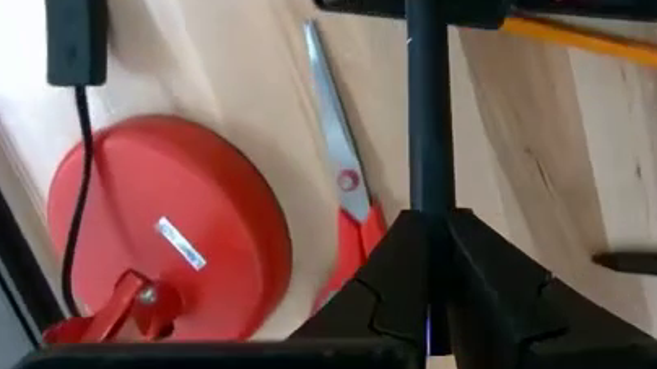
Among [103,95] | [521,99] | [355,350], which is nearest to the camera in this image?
[355,350]

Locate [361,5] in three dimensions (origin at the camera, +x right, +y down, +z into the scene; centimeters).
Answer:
(0.9, -5.0, 14.3)

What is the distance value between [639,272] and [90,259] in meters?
0.30

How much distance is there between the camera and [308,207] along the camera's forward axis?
29.3 centimetres

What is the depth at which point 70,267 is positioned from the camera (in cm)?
31.4

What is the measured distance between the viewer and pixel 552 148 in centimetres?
23.1

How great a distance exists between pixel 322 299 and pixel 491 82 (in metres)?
0.15

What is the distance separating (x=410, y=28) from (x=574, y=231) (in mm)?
173

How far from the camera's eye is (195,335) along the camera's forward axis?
0.32 meters

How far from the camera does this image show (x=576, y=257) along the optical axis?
0.808 ft

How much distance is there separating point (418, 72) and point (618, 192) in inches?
6.49

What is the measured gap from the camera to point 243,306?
304 millimetres

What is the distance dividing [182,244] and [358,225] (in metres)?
0.10

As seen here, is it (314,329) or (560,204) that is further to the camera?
(560,204)

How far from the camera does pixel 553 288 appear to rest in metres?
0.07

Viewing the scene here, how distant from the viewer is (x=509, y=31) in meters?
0.22

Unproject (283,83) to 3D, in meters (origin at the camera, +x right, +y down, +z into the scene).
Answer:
(-0.022, -0.051, 0.270)

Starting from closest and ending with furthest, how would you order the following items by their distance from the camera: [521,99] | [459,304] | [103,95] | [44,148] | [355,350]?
[355,350] → [459,304] → [521,99] → [103,95] → [44,148]

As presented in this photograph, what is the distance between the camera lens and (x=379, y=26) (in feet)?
0.79

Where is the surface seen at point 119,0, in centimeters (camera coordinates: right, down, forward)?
(-11.0, -9.8, 28.8)

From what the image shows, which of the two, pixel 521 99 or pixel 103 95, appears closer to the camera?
pixel 521 99

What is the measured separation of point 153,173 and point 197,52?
2.65 inches

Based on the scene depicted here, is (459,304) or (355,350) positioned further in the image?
(459,304)
